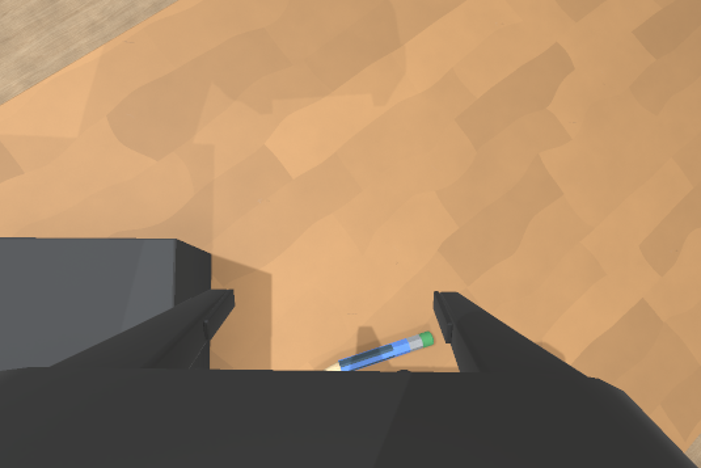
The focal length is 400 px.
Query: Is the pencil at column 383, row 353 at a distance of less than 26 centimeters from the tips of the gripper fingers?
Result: Yes
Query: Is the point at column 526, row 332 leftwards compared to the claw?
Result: No
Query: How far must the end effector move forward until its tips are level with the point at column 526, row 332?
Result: About 16.5 centimeters
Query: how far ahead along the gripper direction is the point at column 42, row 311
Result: About 3.7 centimeters
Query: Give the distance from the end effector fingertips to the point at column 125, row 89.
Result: About 25.4 centimeters
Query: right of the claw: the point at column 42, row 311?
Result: No
